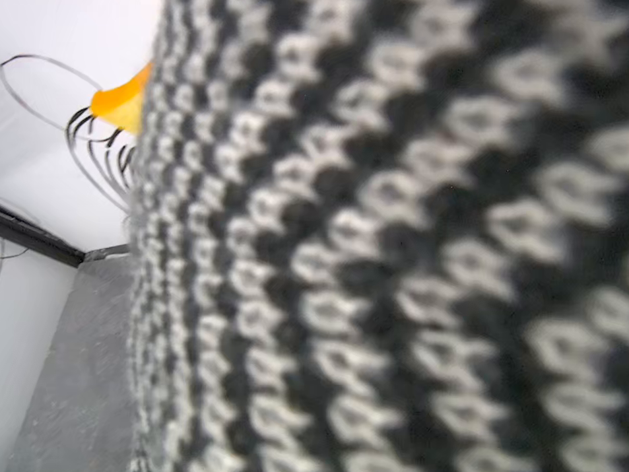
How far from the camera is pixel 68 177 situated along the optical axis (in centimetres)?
64.1

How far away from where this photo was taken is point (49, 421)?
67.5cm

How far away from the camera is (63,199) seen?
706mm

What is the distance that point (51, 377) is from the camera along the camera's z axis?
2.397 feet

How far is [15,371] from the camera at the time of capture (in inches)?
30.99

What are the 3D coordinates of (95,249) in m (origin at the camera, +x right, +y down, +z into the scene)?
(-0.411, 0.028, 0.841)

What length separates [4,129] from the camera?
56.8 centimetres

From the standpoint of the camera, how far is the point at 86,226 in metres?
0.769

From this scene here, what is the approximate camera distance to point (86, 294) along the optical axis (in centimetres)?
77.2

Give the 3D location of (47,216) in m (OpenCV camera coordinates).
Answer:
(-0.456, -0.026, 0.773)

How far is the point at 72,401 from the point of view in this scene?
65.2 cm
